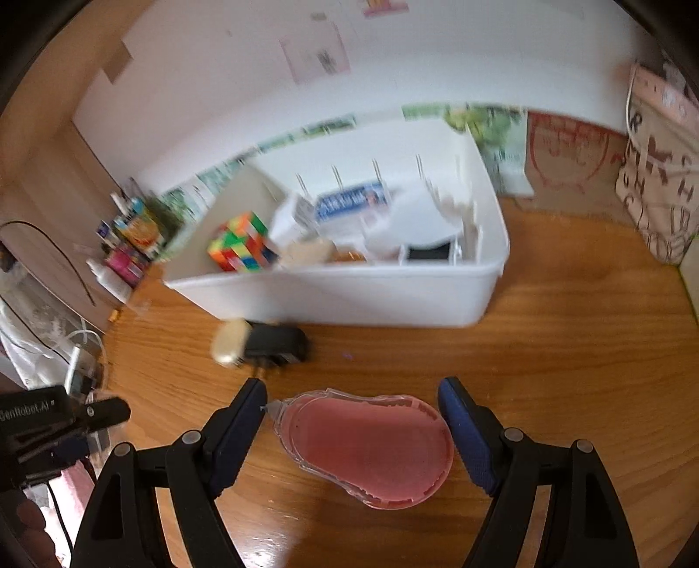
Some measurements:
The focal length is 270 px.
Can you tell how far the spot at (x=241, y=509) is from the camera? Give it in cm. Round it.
Roughly 18 cm

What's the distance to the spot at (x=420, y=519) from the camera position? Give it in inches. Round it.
Roughly 6 in

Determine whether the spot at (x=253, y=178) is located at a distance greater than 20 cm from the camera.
Yes

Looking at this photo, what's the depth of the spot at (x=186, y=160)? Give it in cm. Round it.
Roughly 36 cm

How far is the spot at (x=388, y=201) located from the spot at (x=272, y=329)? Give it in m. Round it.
Roughly 0.18 m

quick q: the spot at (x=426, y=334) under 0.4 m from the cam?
Yes

